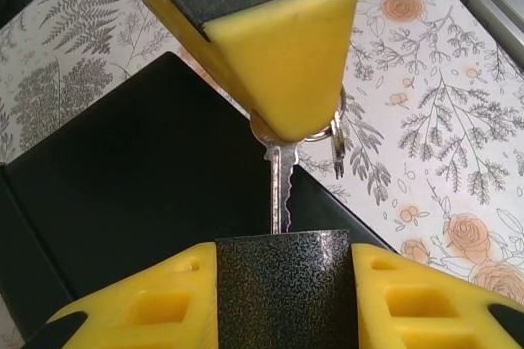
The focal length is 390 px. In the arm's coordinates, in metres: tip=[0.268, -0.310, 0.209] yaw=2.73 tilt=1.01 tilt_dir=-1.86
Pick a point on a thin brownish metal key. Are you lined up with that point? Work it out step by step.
Thin brownish metal key: at (276, 193)
Where the gripper would land, going straight down: (286, 265)
Offset right in the image ≈ 0.000 m
Offset up in the image ≈ 0.015 m
Image right, in the arm's axes = (cos(yaw), sin(yaw)) = (cos(2.73), sin(2.73)) = (-0.916, 0.400)
Image up, in the arm's axes = (-sin(yaw), cos(yaw)) = (-0.400, -0.916)
Move = offset right · image right + offset up · image up = 0.000 · (-0.916, 0.400) + 0.015 · (-0.400, -0.916) = (-0.006, -0.014) m
New position = tip + move = (0.268, -0.310) + (-0.006, -0.014) = (0.262, -0.324) m
Distance to move = √((-0.006)² + (-0.014)²) = 0.015 m
Lined up (within 0.02 m)? 0.015 < 0.02, so yes
